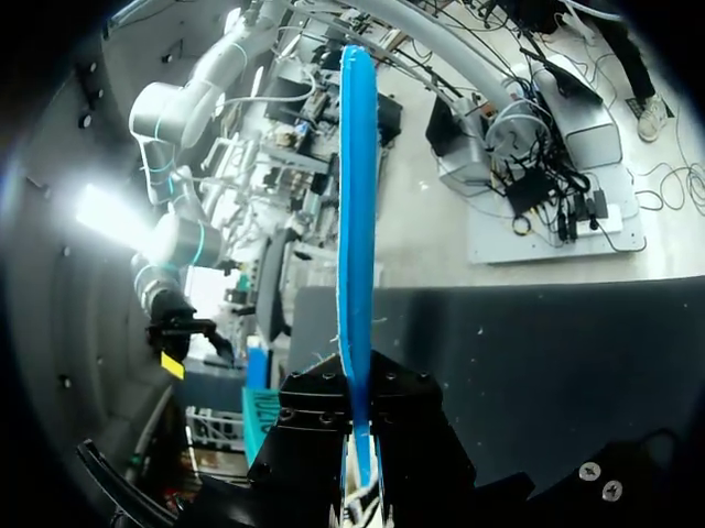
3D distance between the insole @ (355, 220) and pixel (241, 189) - 197.4 centimeters.
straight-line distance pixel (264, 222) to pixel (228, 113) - 284.4 centimeters.
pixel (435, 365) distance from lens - 22.7 centimeters.
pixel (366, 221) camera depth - 6.5 centimeters.
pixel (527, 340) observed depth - 14.7 centimeters.
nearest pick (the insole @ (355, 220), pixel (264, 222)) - The insole @ (355, 220).
